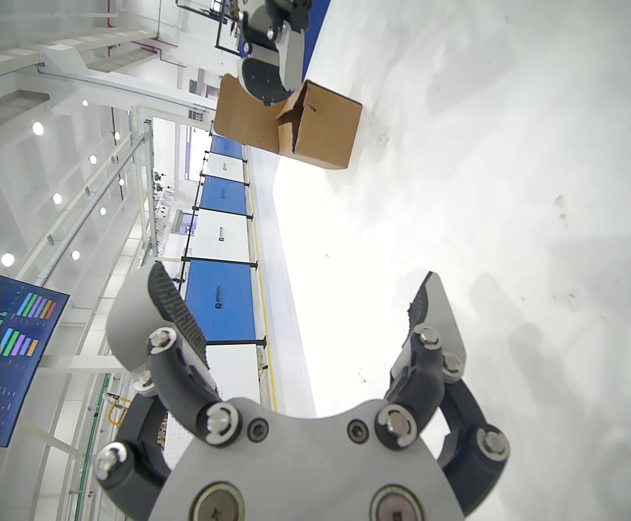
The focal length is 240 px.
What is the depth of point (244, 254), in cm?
409.2
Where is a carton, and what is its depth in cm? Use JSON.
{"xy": [314, 127], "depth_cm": 29.5}
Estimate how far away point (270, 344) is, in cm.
289.9
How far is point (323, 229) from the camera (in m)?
0.378
